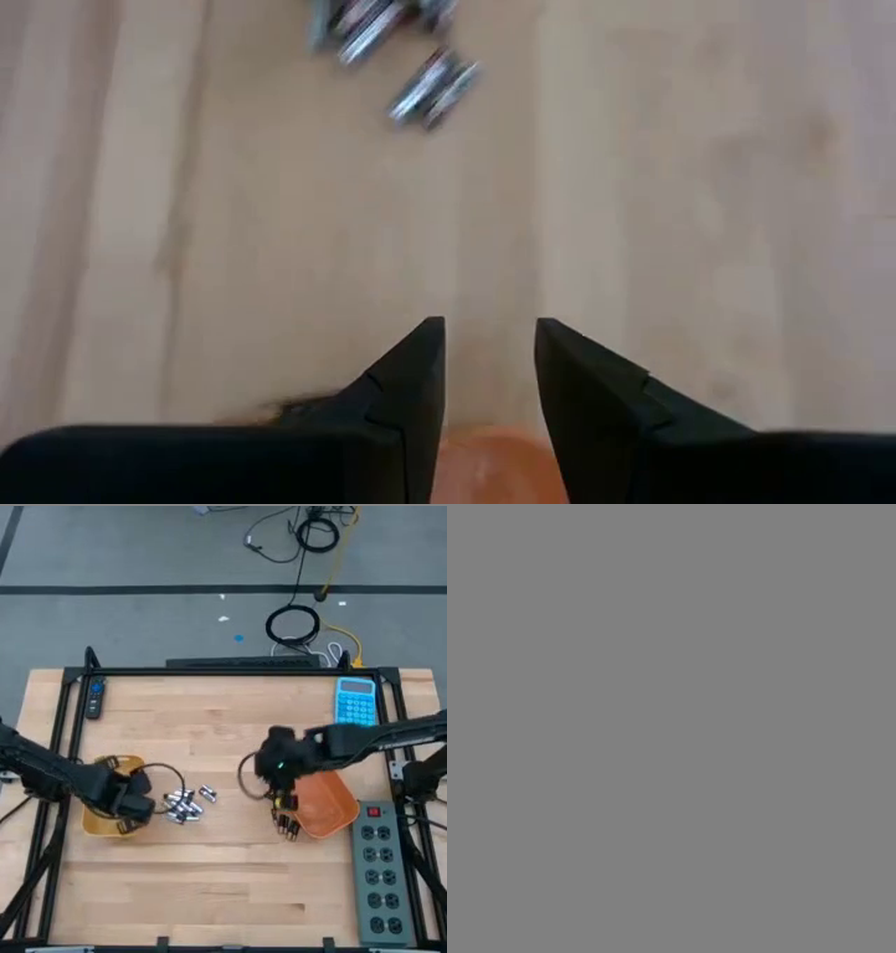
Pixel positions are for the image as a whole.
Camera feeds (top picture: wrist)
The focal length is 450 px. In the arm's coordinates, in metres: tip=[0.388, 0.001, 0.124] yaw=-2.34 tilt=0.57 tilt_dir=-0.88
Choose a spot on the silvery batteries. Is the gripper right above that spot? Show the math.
Silvery batteries: at (422, 89)
Where the gripper would land: (453, 341)
Gap right in the picture ≈ -0.018 m
Gap up in the picture ≈ 0.135 m
Picture right, in the arm's axes = (cos(yaw), sin(yaw)) = (cos(-2.34), sin(-2.34)) = (-0.696, -0.718)
Picture up, in the arm's axes = (-sin(yaw), cos(yaw)) = (0.718, -0.696)
Move = gap right · picture right + gap up · picture up = -0.018 · (-0.696, -0.718) + 0.135 · (0.718, -0.696) = (0.109, -0.081) m
New position = tip + move = (0.388, 0.001) + (0.109, -0.081) = (0.497, -0.080) m
Length of the move = √(0.109² + (-0.081)²) = 0.136 m
Lined up (within 0.02 m)? 0.136 ≥ 0.02, so no
